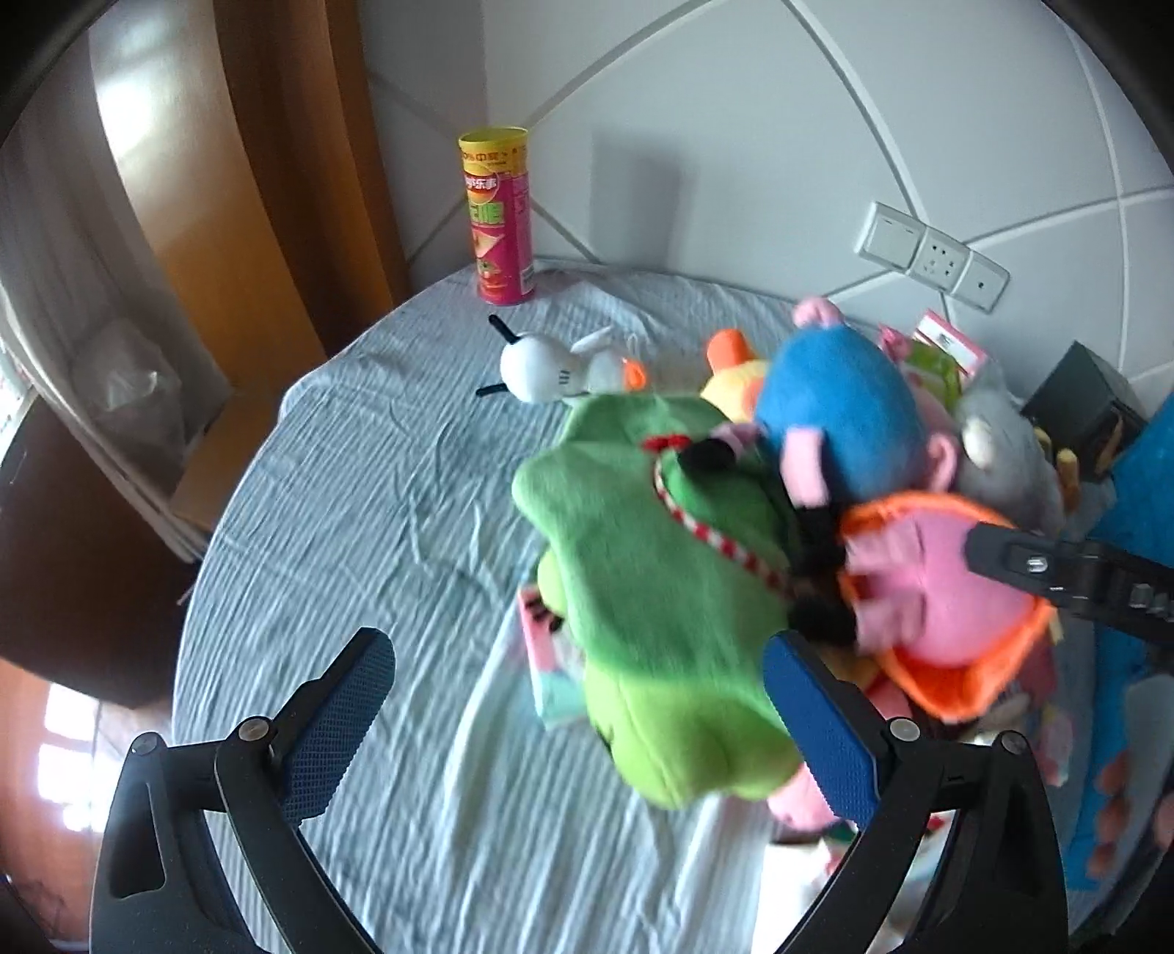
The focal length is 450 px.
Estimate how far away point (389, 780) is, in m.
0.248
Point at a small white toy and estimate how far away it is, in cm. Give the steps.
Position in the image: (540, 369)
Edge pixels: (500, 357), (645, 372)
Apparent size = sqrt((645 - 500)^2 + (372 - 357)^2) = 146 px
Physical size: about 12.8 cm
Distance from the camera = focal length * physical size / apparent size = 450 * 12.8 / 146 = 39.5 cm
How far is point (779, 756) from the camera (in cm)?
14.4
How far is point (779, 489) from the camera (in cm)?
21.1
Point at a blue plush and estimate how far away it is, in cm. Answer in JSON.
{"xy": [829, 379], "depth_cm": 19.2}
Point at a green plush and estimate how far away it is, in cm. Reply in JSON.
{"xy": [670, 624], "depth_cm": 15.4}
